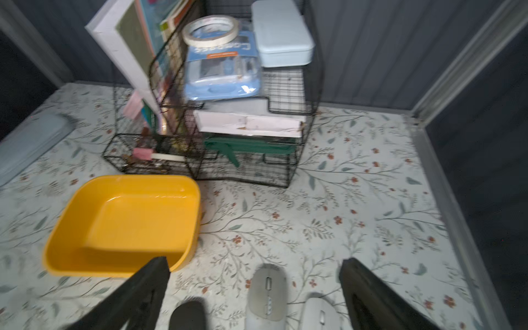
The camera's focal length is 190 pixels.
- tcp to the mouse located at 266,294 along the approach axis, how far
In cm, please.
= 11.7
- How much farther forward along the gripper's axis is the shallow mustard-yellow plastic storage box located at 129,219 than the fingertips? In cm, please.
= 23.1
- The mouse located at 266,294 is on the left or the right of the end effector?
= right
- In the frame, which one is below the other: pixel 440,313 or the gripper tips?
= pixel 440,313
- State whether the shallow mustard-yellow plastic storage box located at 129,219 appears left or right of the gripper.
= left
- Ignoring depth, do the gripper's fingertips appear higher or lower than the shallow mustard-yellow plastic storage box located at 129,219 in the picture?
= lower
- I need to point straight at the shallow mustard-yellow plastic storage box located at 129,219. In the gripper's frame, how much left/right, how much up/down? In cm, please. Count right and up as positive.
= -26.9, -18.4
